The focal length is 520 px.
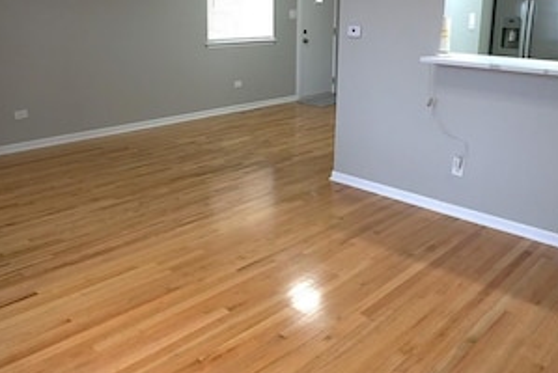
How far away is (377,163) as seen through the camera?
421cm

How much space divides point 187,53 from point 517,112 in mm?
4288

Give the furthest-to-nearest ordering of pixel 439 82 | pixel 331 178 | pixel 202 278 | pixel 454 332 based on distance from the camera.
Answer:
pixel 331 178 → pixel 439 82 → pixel 202 278 → pixel 454 332

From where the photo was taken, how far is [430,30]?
3566 millimetres

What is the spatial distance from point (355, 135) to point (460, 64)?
3.76ft

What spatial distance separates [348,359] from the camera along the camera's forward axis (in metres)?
2.37

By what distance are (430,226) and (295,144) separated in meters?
2.29

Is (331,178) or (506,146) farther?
(331,178)

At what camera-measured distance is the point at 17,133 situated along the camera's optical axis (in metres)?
5.33

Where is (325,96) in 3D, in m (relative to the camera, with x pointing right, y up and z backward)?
(0.76, 1.47, -8.08)

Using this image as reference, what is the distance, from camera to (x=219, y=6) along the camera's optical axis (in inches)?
262

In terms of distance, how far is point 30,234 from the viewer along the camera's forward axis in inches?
140

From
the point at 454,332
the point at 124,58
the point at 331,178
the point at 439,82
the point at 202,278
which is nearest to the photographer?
the point at 454,332

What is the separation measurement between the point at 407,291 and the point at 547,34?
3.43 metres

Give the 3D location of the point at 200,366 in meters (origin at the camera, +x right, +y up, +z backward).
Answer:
(-0.33, -0.75, -2.34)

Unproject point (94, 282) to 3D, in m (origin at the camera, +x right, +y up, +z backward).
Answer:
(-1.01, -0.51, -2.99)

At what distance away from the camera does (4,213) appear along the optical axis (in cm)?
389

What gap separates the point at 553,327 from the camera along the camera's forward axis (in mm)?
2571

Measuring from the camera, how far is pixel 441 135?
12.3 ft

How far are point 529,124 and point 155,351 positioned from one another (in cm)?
260

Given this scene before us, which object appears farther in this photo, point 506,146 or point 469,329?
point 506,146

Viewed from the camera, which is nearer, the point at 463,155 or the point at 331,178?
the point at 463,155

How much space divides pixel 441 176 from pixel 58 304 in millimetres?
2646
